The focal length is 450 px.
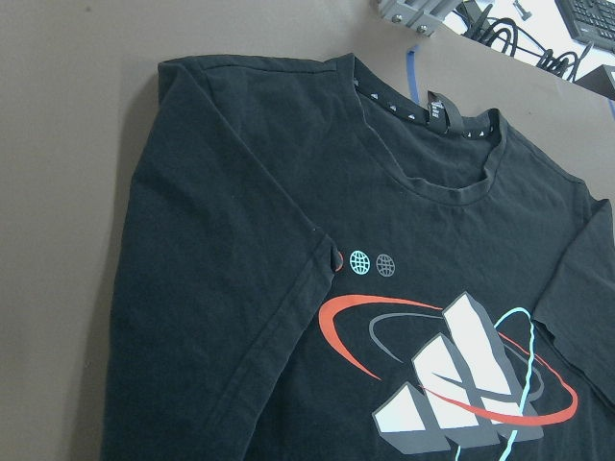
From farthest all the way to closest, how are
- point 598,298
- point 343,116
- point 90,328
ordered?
point 598,298 → point 343,116 → point 90,328

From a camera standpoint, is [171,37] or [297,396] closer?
[297,396]

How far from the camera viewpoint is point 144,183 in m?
0.26

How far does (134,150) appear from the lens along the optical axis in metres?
0.28

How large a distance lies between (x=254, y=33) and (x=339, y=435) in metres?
0.30

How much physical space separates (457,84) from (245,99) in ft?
0.84

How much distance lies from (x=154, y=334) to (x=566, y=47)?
987mm

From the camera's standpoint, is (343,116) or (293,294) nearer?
(293,294)

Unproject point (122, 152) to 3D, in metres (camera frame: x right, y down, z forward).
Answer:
(-0.112, -0.049, 0.270)

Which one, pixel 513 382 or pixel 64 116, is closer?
pixel 64 116

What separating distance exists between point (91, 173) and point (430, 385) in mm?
263

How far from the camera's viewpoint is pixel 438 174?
1.301 feet

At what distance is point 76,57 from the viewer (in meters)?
0.27

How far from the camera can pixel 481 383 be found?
0.34m

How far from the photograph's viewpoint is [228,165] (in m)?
0.28

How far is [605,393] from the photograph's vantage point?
0.40m

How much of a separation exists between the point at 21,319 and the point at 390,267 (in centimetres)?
23.4

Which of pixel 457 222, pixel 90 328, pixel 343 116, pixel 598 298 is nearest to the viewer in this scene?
pixel 90 328

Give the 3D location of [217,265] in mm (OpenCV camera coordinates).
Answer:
(-54, 19, 267)

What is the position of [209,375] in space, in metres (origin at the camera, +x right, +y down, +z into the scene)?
(-0.053, 0.076, 0.238)

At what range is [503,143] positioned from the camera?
1.483 feet

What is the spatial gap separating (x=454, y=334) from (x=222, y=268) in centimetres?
19.0

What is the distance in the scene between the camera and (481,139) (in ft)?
1.49
